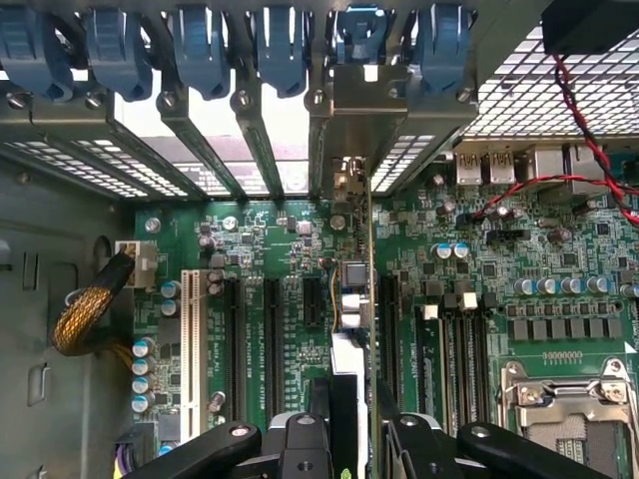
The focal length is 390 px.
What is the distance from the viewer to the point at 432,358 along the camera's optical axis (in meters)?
0.21

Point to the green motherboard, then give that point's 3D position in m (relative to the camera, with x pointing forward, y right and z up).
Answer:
(289,249), at (0.215, -0.016, -0.003)

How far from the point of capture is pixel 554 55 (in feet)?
0.31

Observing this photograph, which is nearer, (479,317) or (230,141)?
(230,141)

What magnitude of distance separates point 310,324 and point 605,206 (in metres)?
0.18

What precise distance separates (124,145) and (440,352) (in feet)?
0.58

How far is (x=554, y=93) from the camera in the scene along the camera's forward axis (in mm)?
140

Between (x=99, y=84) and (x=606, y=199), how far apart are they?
253 mm

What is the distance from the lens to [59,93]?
0.10 metres

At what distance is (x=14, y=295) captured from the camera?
13.6 cm

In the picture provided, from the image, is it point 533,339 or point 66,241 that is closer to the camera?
point 66,241

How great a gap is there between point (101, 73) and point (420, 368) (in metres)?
0.19

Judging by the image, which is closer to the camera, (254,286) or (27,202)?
(27,202)

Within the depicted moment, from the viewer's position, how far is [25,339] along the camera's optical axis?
0.462 feet

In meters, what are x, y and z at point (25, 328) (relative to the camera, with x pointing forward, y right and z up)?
(0.141, -0.106, -0.031)

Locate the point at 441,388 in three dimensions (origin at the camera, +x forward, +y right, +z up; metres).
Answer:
(0.209, 0.066, -0.077)

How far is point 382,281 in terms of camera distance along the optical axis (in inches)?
8.37

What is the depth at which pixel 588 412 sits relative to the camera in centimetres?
20.5

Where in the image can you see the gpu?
[345, 389]
